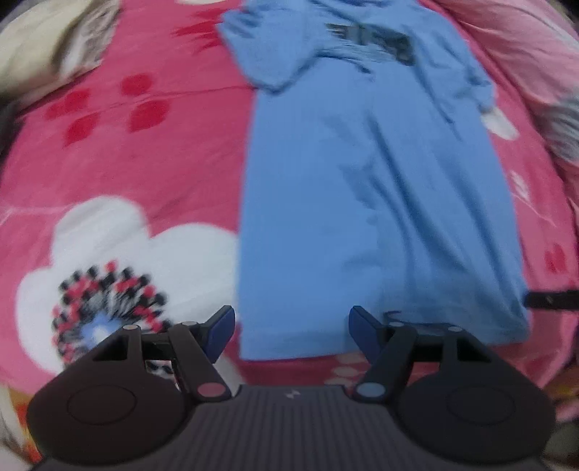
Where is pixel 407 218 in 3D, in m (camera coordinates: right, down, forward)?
(0.103, -0.026, 0.222)

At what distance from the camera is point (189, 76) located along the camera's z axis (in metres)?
0.24

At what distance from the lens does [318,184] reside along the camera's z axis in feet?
0.72

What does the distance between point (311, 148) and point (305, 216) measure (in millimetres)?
65

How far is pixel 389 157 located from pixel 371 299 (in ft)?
0.44

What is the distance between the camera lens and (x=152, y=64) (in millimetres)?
245

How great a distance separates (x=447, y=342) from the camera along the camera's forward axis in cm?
7.8

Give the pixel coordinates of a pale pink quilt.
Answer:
(518, 32)

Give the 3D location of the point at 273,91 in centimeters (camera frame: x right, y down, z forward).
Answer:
(-1.7, -15.6, 23.7)

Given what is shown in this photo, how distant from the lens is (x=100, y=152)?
212mm

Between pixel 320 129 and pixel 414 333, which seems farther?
pixel 320 129

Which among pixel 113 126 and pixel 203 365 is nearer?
pixel 203 365

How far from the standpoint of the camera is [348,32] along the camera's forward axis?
0.903ft

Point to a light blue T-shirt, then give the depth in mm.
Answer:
(361, 188), 225 mm

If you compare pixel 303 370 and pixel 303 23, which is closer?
pixel 303 370

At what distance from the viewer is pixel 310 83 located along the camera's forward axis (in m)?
0.24

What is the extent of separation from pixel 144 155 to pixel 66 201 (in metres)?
0.10

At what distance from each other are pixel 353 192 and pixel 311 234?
53 mm

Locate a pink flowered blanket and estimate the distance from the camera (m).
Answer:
(126, 151), 0.215 m

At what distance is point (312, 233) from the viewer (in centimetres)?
21.1

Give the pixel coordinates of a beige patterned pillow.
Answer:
[50,46]
